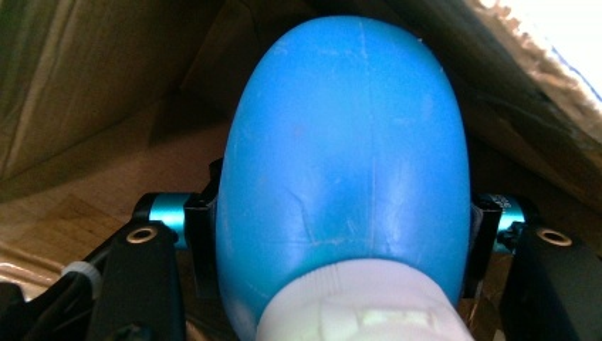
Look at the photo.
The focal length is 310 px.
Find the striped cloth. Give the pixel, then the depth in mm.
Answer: not in the image
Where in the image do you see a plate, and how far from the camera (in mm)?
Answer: not in the image
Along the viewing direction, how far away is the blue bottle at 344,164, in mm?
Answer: 66 millimeters
